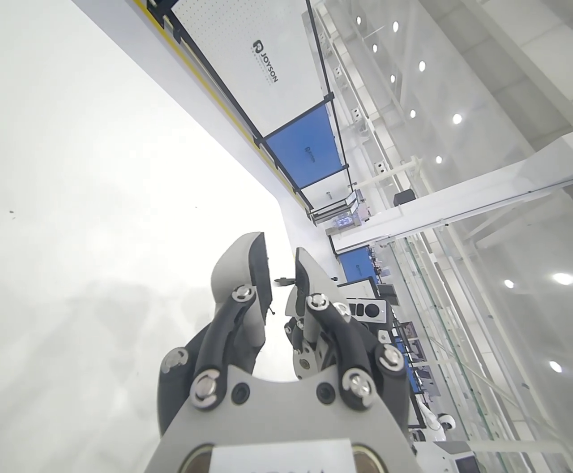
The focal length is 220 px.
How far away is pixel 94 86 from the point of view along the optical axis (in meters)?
0.234

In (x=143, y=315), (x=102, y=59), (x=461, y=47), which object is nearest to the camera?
(x=143, y=315)

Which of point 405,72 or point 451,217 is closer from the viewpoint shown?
point 451,217

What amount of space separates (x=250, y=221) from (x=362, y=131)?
5.751m

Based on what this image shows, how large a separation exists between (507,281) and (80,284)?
5511mm

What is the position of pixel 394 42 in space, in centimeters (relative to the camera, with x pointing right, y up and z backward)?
(231.2, 436.7, -414.2)

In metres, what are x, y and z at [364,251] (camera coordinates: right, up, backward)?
(1.881, -0.025, -4.715)

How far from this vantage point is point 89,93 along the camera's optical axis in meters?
0.226

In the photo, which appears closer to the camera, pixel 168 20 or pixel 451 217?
pixel 168 20

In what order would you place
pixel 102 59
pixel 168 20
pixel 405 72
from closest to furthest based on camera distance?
pixel 102 59
pixel 168 20
pixel 405 72

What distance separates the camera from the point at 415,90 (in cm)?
421.3

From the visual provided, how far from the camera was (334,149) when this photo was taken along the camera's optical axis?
2.875m

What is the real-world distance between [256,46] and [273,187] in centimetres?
132.0

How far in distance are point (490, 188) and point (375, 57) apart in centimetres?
431.8

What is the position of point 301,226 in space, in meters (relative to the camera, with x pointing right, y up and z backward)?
(0.296, 0.380, -3.317)

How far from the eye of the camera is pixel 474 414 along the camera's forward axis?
4.286m

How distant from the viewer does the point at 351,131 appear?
16.713 feet

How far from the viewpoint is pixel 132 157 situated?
0.255m

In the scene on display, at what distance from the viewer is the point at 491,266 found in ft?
12.824

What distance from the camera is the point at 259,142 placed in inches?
99.01

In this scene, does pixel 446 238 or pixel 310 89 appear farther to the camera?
pixel 446 238

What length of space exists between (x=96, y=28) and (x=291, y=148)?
2.696m

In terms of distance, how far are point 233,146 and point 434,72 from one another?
168.14 inches
